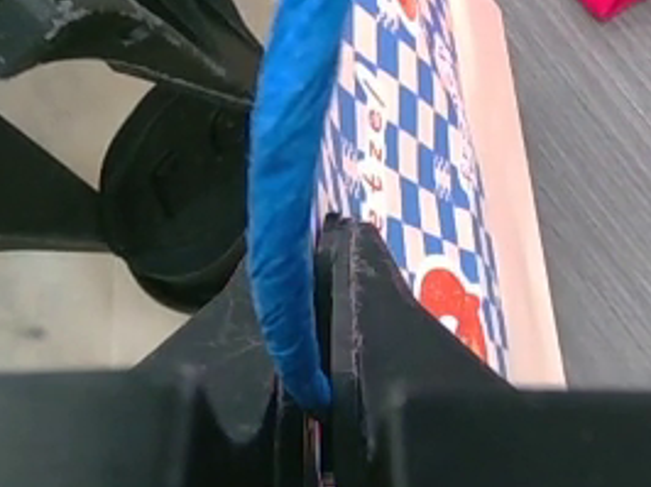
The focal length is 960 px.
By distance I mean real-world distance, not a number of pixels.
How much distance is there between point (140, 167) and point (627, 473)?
11.51 inches

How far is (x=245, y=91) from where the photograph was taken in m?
0.273

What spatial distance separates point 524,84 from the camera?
483 mm

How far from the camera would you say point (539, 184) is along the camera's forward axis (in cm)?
46.7

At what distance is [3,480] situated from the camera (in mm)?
34

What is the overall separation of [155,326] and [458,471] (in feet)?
1.377

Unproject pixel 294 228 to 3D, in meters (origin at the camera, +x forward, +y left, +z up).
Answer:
(0.079, 0.002, 0.001)

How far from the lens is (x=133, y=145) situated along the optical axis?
0.315 metres

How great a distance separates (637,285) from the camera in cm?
44.8

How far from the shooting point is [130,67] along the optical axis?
0.789 ft

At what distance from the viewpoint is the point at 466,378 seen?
0.286 ft

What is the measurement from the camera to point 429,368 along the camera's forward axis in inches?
3.51

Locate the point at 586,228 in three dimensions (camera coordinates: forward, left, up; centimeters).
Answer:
(45.8, -12.5, 0.8)

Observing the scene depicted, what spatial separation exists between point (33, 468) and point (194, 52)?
22.5 cm

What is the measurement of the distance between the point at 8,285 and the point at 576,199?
269 millimetres

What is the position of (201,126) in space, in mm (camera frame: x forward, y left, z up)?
(308, 40, 38)
